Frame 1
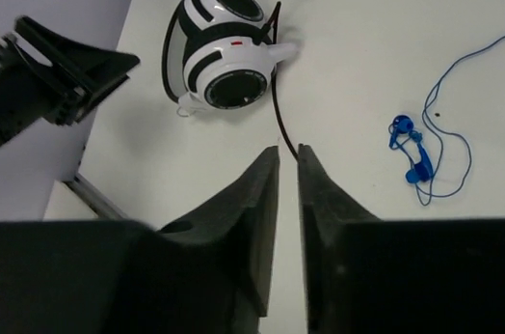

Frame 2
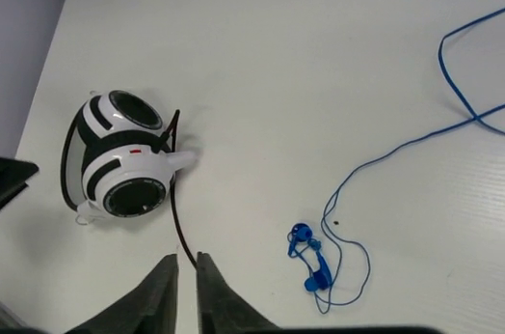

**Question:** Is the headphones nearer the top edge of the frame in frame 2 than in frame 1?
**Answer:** no

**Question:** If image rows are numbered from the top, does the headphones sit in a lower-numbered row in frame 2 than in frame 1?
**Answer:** no

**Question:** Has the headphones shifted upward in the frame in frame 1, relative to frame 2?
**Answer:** yes

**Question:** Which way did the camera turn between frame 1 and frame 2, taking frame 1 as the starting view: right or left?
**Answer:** right

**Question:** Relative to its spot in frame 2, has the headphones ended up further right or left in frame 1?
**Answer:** right

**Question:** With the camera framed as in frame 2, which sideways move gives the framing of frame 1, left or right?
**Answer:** left

